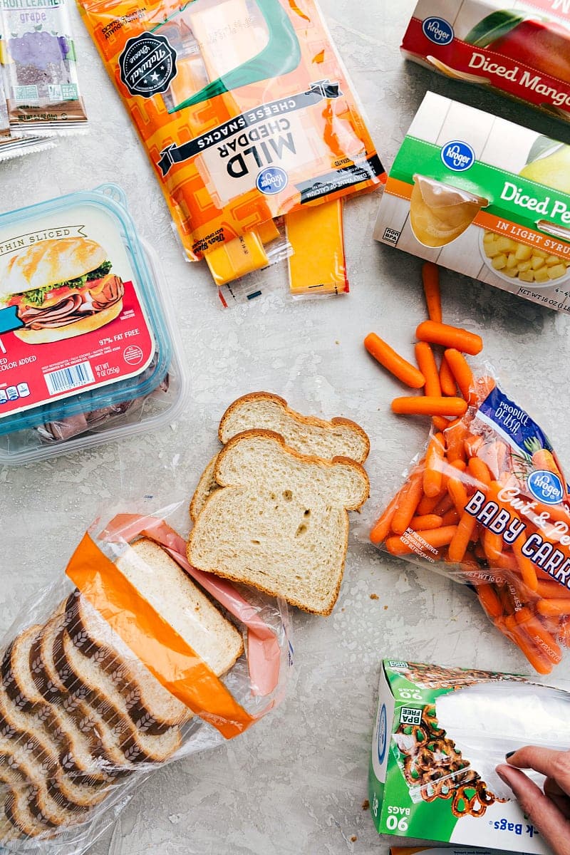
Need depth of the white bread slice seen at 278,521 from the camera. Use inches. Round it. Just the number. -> 25
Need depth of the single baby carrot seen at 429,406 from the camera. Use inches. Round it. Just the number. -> 25
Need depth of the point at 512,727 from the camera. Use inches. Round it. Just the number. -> 22
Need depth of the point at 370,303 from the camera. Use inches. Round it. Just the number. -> 27
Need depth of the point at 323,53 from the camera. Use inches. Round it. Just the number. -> 26
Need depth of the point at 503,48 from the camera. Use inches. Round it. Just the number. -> 23
